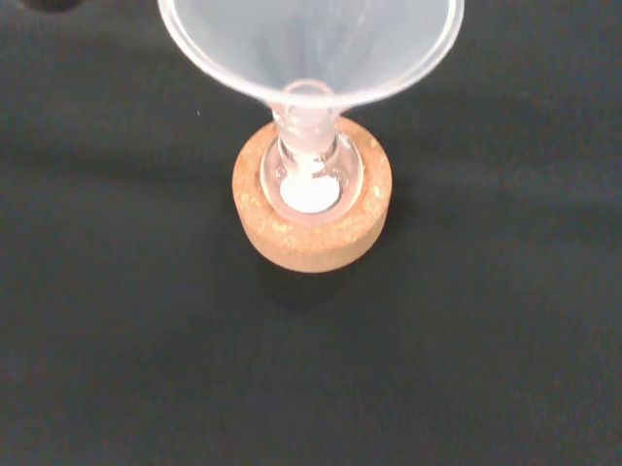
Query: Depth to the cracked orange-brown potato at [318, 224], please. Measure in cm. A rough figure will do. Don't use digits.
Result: No cracked orange-brown potato in this image
